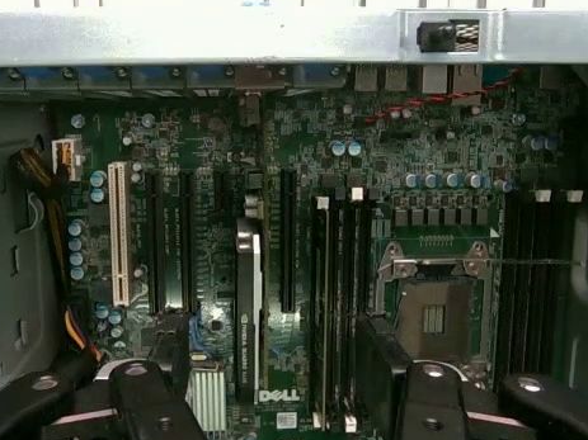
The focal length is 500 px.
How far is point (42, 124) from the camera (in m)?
0.285
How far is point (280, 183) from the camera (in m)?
0.305
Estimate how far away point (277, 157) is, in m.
0.305
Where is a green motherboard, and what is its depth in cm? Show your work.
Location: (278, 213)
Edge pixels: (73, 286), (495, 261)
Size in the image = sqrt((495 - 73)^2 + (286 - 261)^2) = 423 px
True size: about 26.4 cm
Distance = focal length * true size / size in the image = 500 * 26.4 / 423 = 31.2 cm
